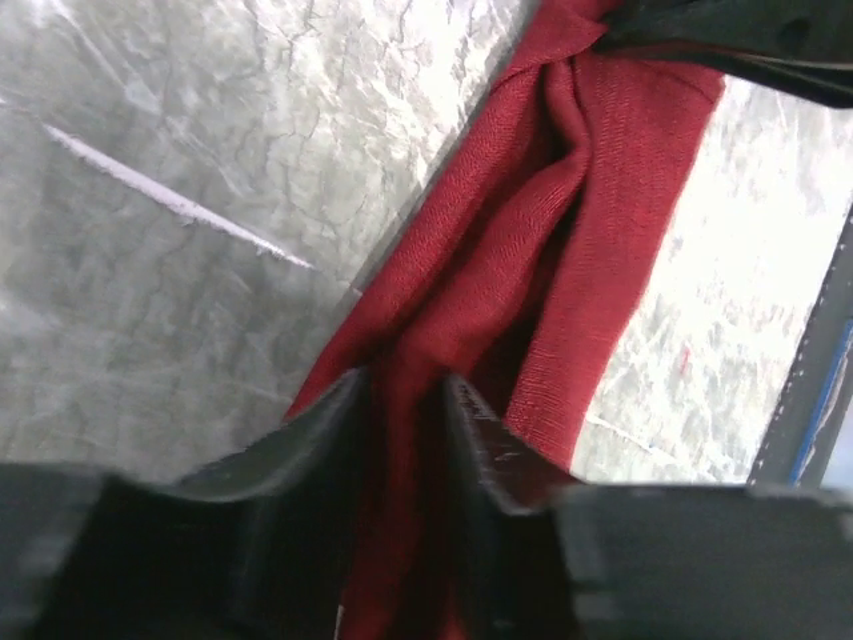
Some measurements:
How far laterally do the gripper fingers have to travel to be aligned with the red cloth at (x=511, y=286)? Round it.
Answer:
right by 3 centimeters
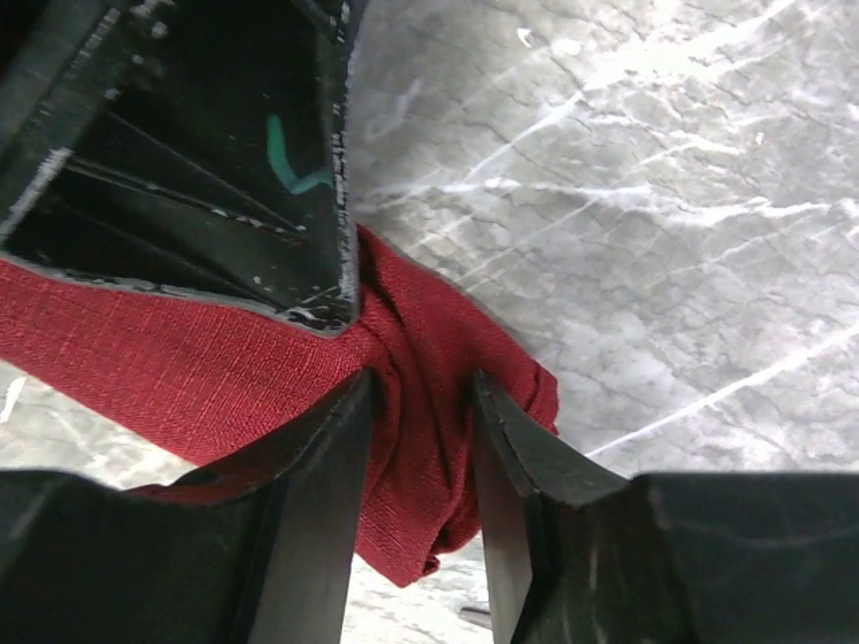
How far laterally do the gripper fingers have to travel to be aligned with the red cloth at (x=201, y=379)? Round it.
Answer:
left by 6 centimeters
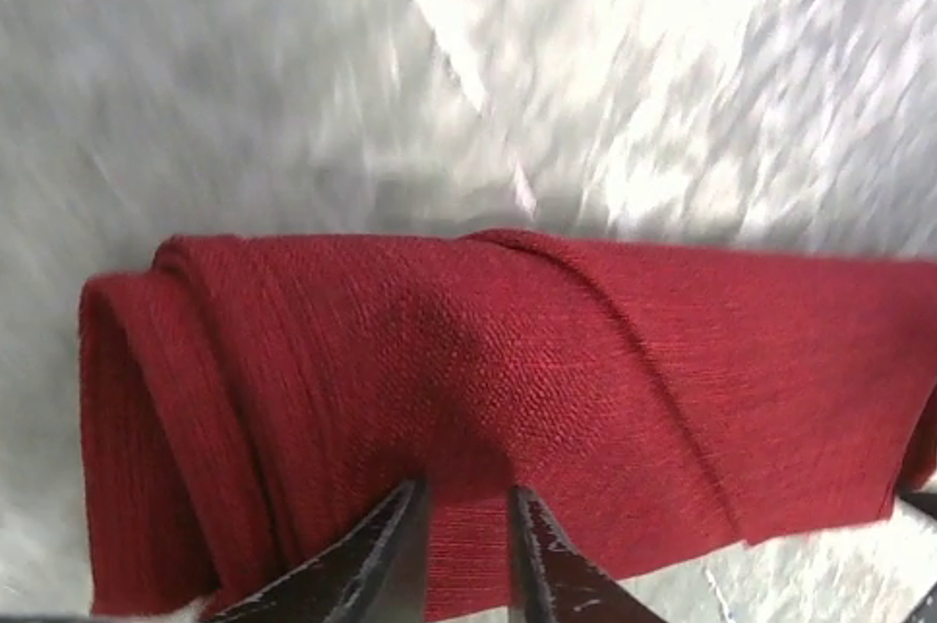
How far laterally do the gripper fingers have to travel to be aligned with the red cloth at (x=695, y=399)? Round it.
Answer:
right by 5 centimeters
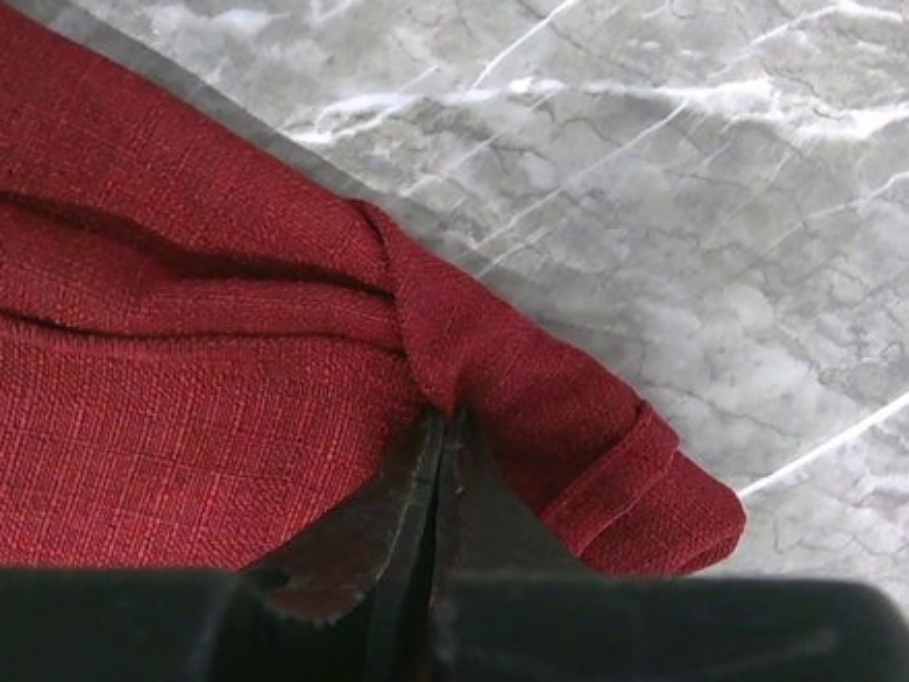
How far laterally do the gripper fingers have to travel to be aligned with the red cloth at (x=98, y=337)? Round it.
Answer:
left by 6 centimeters
